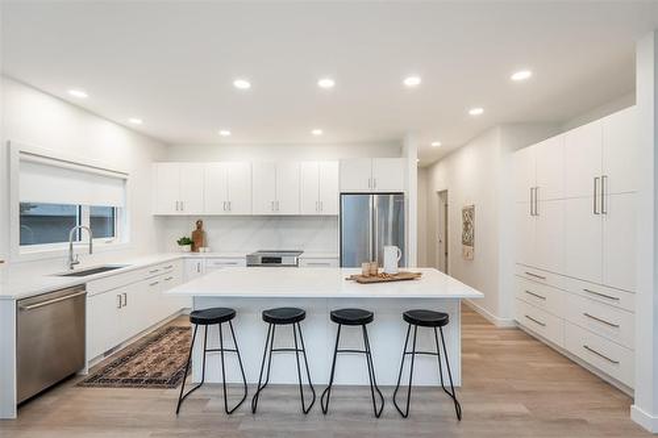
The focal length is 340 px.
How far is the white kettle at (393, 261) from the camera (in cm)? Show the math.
Edges: (392, 245), (391, 273)
True size ≈ 25.0 cm
Size in the image = √((392 − 391)² + (273 − 245)²) = 28 px
Distance = focal length × true size ÷ size in the image = 340 × 25.0 ÷ 28 = 303.6 cm
